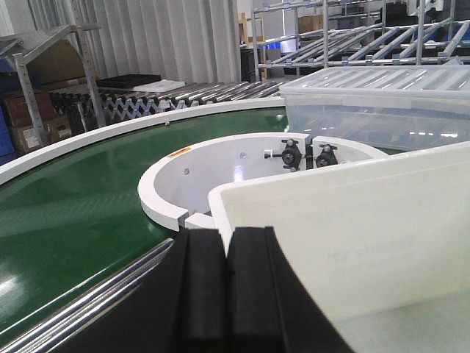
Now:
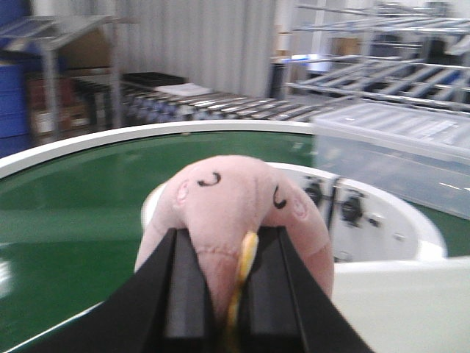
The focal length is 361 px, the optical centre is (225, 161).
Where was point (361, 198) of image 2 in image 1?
[333, 151]
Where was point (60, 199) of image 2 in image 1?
[58, 194]
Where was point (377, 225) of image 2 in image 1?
hidden
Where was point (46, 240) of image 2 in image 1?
[52, 226]
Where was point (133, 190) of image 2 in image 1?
[124, 176]
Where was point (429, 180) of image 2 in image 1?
[390, 124]
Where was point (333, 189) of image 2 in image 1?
[310, 148]
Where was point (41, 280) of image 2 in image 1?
[54, 257]
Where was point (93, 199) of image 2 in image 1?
[89, 189]
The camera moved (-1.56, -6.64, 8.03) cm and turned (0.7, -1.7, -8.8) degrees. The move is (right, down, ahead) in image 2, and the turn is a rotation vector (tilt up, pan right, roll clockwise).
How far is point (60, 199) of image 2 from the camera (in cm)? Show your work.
In image 1: (58, 194)
Lens distortion: small
Corrected for the turn = (58, 194) rotated by (-0.7, 1.7, 8.8) degrees = (67, 173)
Shift in y = 173 - 199 = -26 px
Pixels from centre = 173 - 161 = 12 px
Depth = (focal length * move down - pixels from centre * move ahead) / shift = (361 * (-6.64) - 12 * 8.03) / (-26) = (-2397.04 - 96.36) / (-26) = -2493.4 / (-26) = 95.9 cm
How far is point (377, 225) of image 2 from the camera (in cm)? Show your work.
In image 1: hidden, so can't triangulate
Depth: about 92.6 cm
